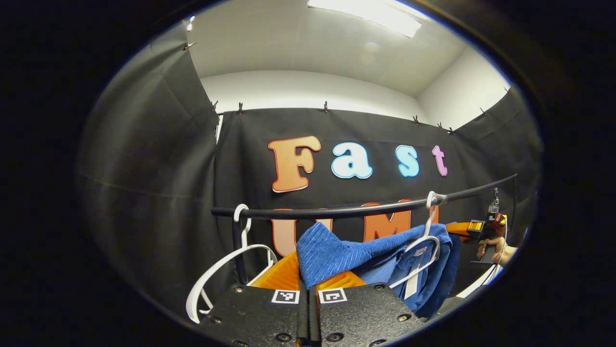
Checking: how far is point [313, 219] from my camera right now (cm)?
21.9 centimetres
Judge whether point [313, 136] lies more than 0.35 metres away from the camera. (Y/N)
Y
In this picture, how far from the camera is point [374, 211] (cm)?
20.6 centimetres
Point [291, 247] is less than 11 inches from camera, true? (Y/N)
N
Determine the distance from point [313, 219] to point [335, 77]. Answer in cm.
154.1 centimetres
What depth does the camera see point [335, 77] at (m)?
1.206 metres
